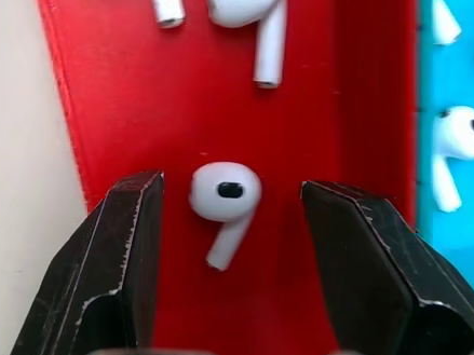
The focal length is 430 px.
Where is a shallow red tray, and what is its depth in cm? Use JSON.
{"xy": [168, 99], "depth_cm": 10.4}
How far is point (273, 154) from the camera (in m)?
0.112
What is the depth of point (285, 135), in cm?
11.1
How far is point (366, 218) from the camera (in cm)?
7.9
